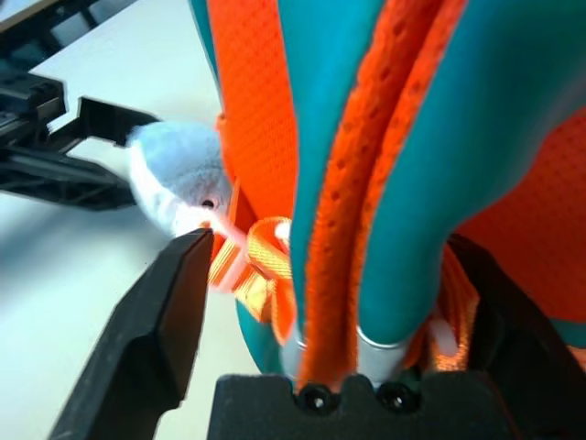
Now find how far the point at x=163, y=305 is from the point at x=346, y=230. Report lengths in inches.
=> around 2.0in
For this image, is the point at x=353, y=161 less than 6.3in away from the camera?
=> yes
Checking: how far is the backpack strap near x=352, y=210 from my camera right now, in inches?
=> around 2.8in
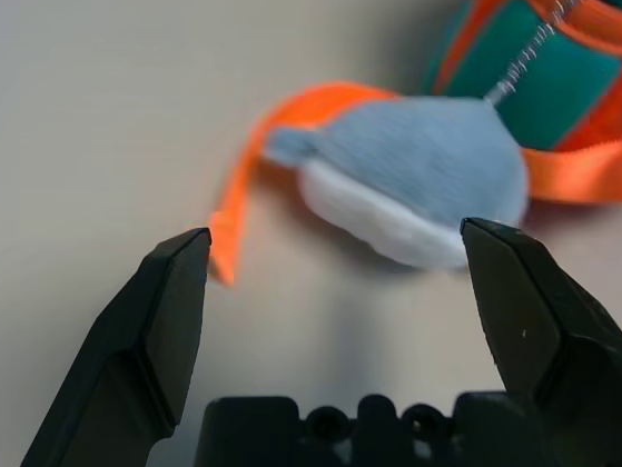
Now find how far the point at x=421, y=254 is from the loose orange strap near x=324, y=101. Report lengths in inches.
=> around 4.1in
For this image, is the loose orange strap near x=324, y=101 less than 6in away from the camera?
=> no
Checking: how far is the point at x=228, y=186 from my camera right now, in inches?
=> around 8.1in
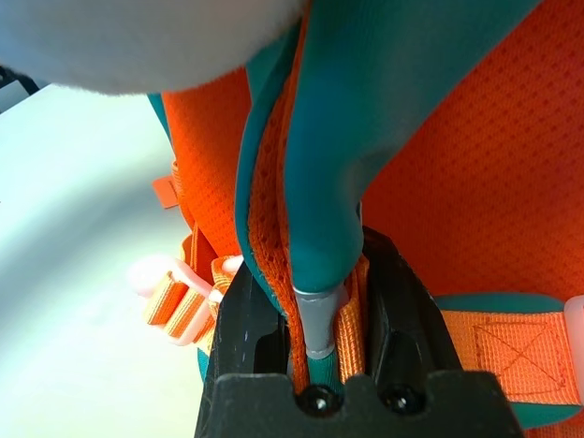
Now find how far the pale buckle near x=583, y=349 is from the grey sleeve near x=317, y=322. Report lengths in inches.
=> around 3.5in
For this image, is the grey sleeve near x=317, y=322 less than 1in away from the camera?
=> no
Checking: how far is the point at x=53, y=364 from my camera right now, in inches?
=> around 9.1in
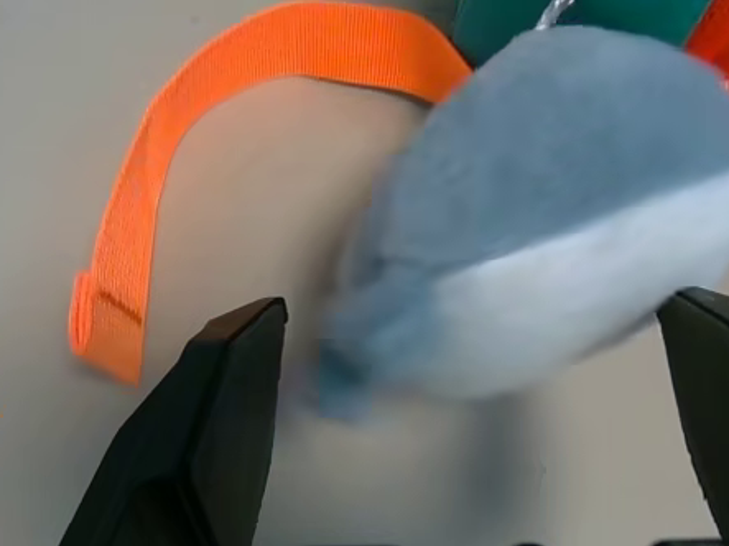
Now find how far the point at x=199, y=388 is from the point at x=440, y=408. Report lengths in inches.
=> around 3.9in
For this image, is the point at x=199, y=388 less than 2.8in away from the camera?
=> no
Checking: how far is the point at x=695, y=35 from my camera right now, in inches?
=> around 5.9in
